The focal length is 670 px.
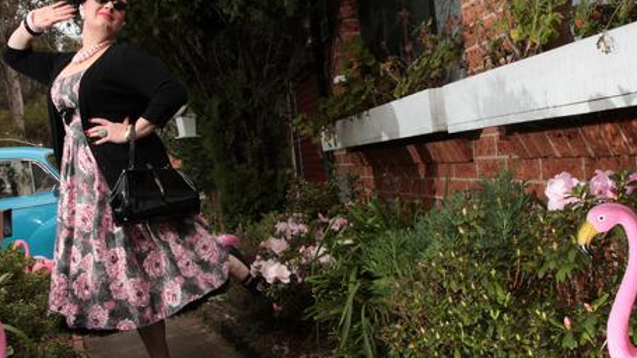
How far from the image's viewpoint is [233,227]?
18.7 ft

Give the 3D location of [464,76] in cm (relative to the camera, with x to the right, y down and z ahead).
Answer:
(81, -57, 371)

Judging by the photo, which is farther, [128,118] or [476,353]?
[128,118]

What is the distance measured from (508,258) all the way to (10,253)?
380cm

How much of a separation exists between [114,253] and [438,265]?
1.64 meters

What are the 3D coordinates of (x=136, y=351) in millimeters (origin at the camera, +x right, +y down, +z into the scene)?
(-1234, 1172, 4481)

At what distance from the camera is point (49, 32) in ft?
91.7

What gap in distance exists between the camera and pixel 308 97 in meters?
6.26

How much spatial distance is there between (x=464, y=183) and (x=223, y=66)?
2.52 m

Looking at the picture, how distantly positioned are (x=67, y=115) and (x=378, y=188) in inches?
96.6

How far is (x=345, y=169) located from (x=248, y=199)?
2.78 ft

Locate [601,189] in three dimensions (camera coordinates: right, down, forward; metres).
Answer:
(0.85, 0.03, 2.01)

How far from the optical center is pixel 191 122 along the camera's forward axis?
750 cm

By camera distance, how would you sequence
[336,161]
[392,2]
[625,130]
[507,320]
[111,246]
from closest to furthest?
[507,320], [625,130], [111,246], [392,2], [336,161]

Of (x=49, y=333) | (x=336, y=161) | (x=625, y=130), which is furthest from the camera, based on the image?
(x=336, y=161)

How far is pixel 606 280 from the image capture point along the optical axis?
2109 millimetres

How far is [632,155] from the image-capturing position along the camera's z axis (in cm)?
238

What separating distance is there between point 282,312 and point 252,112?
232 cm

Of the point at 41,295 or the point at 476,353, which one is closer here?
the point at 476,353

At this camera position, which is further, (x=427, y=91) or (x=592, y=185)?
(x=427, y=91)

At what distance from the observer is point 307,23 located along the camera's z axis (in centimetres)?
537

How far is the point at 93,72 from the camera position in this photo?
3063 millimetres

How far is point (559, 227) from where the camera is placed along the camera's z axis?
2.02 m
